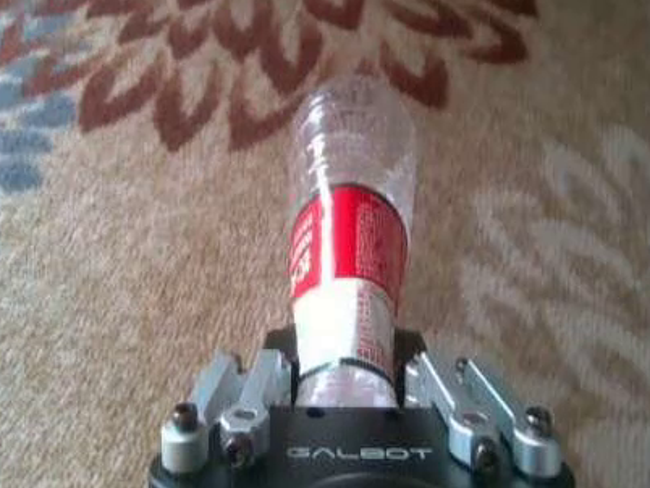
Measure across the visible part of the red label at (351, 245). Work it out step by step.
Actual span ≈ 4.4 cm
Endpoints: (291, 238), (405, 253)
Apparent span = √((405 - 291)² + (253 - 238)²) = 115 px
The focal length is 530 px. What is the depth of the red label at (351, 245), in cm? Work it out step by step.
Distance from the camera = focal length × actual span / apparent span = 530 × 4.4 / 115 = 20.3 cm
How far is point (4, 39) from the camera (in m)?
0.420
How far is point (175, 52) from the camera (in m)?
0.402
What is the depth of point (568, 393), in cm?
24.5
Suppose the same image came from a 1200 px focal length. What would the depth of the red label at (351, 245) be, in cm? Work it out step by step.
Distance from the camera = focal length × actual span / apparent span = 1200 × 4.4 / 115 = 45.9 cm
